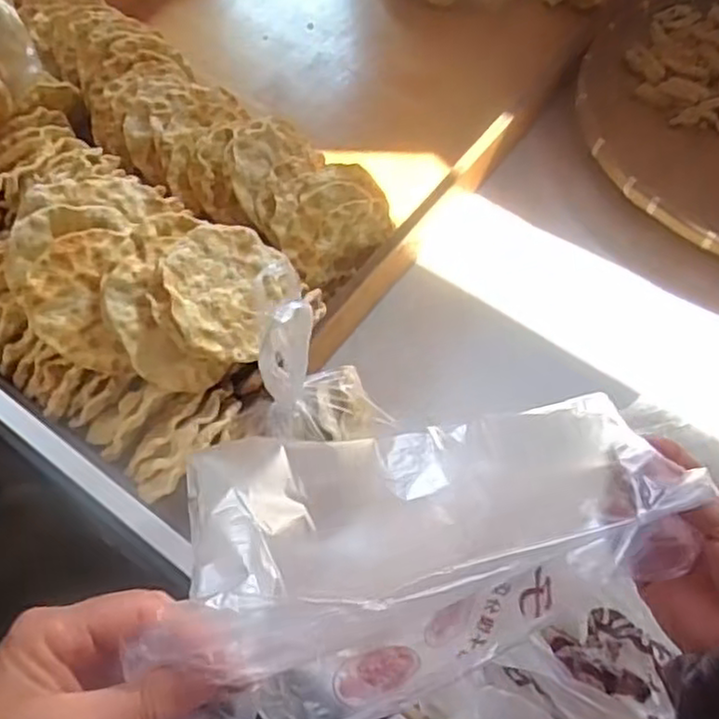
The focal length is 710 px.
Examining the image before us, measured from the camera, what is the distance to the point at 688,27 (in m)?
1.016

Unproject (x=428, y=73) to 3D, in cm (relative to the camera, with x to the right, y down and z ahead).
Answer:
(9.8, -40.5, 100.1)

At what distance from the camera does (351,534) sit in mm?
465

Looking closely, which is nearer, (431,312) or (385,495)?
(385,495)

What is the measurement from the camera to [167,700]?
29.3 centimetres

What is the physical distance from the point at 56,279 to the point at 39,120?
320 mm

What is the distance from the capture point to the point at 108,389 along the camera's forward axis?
648 mm

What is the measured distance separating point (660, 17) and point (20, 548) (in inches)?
60.31

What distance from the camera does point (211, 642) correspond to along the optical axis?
0.975 ft

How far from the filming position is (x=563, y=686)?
50.7cm

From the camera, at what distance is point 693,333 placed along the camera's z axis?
79.3 cm

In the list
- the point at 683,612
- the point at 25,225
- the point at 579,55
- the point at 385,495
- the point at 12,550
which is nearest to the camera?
the point at 683,612

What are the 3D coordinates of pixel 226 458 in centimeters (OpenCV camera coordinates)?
(-8.4, 6.3, 44.8)

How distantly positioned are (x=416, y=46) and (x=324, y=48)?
0.442ft

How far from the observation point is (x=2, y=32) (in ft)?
2.521

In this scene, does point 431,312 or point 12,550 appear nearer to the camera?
point 431,312

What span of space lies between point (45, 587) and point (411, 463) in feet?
4.193

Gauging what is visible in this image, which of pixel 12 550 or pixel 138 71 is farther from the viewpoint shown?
pixel 12 550

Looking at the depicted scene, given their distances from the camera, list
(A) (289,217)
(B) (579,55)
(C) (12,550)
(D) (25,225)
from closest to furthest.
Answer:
1. (D) (25,225)
2. (A) (289,217)
3. (B) (579,55)
4. (C) (12,550)

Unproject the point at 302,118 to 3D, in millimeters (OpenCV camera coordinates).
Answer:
(-81, -341, 1000)

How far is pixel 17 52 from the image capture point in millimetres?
782

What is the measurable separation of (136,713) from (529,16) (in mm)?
1049

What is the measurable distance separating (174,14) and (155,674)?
3.496ft
